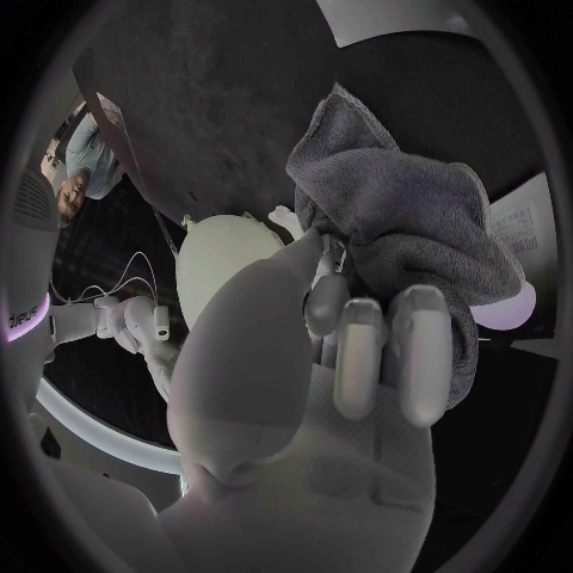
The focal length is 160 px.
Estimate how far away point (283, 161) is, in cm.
11.3
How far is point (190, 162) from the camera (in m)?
0.159
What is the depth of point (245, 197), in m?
0.179
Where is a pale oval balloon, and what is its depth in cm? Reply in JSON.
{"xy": [215, 250], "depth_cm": 15.8}
